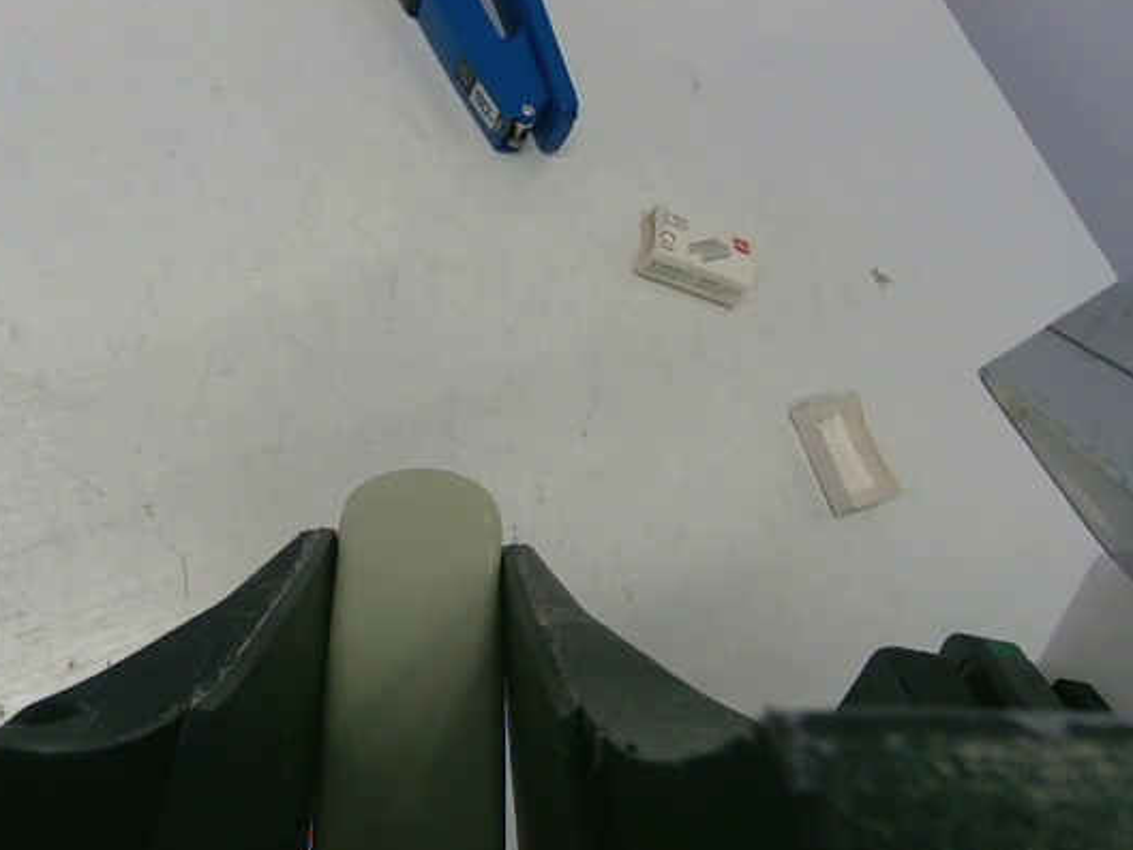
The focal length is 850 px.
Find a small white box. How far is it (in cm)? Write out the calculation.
Location: (695, 260)
Edges: (643, 238), (754, 277)
Size in the image = sqrt((754 - 643)^2 + (277 - 238)^2) = 118 px
Real size ≈ 5.4 cm
Distance = focal length * real size / size in the image = 850 * 5.4 / 118 = 38.9 cm
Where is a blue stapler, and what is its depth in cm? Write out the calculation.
Location: (515, 84)
Edges: (440, 58), (543, 2)
Size in the image = sqrt((543 - 440)^2 + (58 - 2)^2) = 117 px
Real size ≈ 5.2 cm
Distance = focal length * real size / size in the image = 850 * 5.2 / 117 = 37.8 cm
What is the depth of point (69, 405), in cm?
29.5
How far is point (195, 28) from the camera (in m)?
0.36
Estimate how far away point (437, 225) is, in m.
0.36
